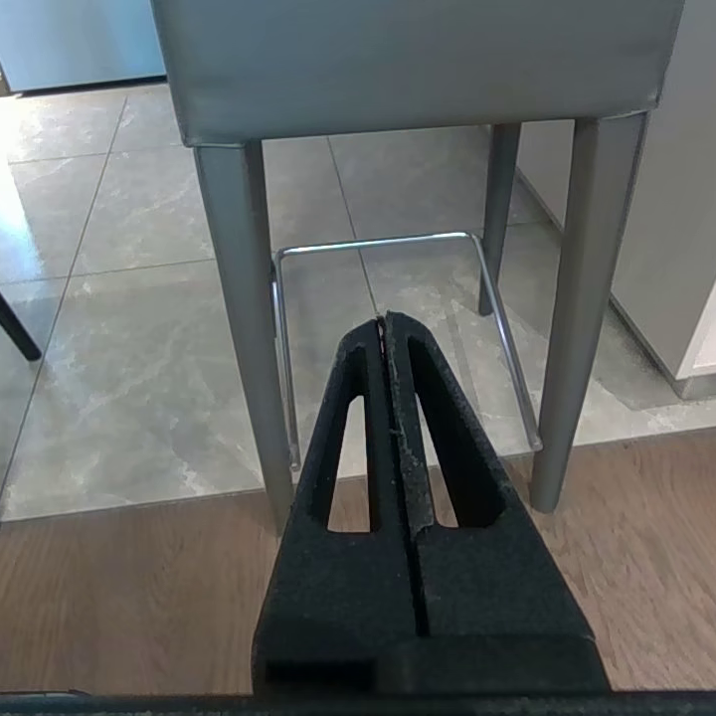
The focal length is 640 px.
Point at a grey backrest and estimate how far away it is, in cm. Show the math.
Position in the image: (291, 68)
Endpoints: (168, 73), (663, 73)
Size in pixels = 663 - 168 = 495 px
True size ≈ 37.1 cm
Distance from the camera = focal length * true size / size in pixels = 640 * 37.1 / 495 = 48.0 cm
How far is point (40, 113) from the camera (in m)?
1.97
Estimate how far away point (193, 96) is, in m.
0.47
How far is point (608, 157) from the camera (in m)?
0.53
